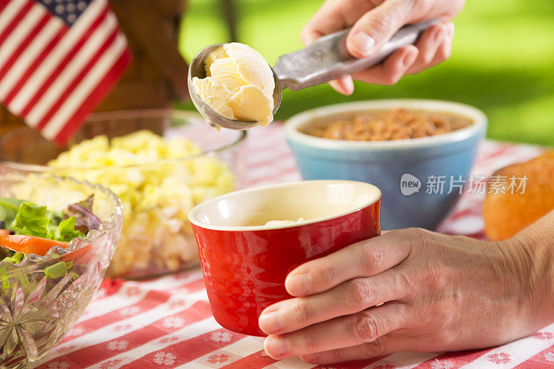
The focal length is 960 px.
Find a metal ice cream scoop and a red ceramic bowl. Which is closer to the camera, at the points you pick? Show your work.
Metal ice cream scoop: pixel (305, 67), depth: about 58.9 cm
Red ceramic bowl: pixel (274, 247), depth: about 50.3 cm
Compare the depths: 50.3 < 58.9
Closer to the camera: red ceramic bowl
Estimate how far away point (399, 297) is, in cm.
52.4
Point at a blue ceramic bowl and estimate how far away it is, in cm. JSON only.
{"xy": [395, 160], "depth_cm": 67.7}
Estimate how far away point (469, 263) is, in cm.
55.1
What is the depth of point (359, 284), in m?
0.509
